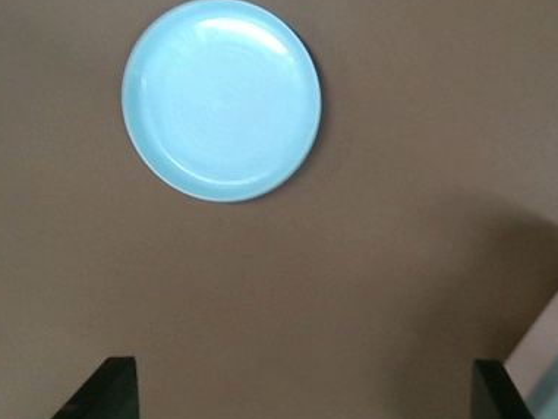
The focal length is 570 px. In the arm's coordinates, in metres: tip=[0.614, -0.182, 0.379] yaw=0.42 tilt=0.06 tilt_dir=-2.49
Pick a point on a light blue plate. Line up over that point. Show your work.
Light blue plate: pixel (220, 95)
Where the gripper would land: (353, 200)
Gap right in the picture: about -0.123 m
Gap up in the picture: about 0.102 m
Picture right, in the arm's axes = (cos(yaw), sin(yaw)) = (cos(0.42), sin(0.42)) = (0.913, 0.408)
Picture up, in the arm's axes = (-sin(yaw), cos(yaw)) = (-0.408, 0.913)
Move = gap right * picture right + gap up * picture up = -0.123 * (0.913, 0.408) + 0.102 * (-0.408, 0.913) = (-0.154, 0.043) m
Target = tip + move = (0.614, -0.182) + (-0.154, 0.043) = (0.460, -0.139) m
Distance to move = sqrt((-0.154)^2 + 0.043^2) = 0.160 m
Already lined up (within 0.02 m)? 0.160 >= 0.02, so no
